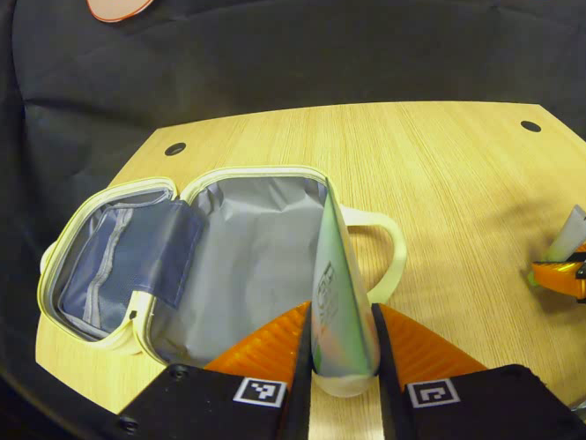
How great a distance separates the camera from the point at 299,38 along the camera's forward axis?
47.2 cm

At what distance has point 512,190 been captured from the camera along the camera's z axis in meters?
0.38

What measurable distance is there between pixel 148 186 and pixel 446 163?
53.7 cm

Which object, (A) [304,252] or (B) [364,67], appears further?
(B) [364,67]

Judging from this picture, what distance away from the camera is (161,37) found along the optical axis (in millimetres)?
479

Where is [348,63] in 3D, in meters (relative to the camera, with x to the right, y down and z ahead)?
(0.109, -0.383, 0.515)

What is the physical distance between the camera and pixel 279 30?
45.5 centimetres

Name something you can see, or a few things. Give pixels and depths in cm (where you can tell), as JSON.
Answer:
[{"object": "open suitcase", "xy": [195, 262], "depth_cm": 36.8}, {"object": "green tube", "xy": [339, 298]}]

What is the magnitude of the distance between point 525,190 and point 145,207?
2.147ft

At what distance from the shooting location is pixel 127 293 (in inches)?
12.88

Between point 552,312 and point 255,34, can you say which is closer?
point 552,312

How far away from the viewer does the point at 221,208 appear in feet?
1.44

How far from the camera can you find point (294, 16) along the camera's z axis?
16.75 inches

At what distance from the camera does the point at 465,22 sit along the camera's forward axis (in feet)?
1.22

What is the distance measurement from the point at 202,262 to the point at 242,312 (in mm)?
95

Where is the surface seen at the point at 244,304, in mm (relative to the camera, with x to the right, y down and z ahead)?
(-63, 119, 334)

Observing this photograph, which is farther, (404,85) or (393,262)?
(404,85)

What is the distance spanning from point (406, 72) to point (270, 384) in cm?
66.8
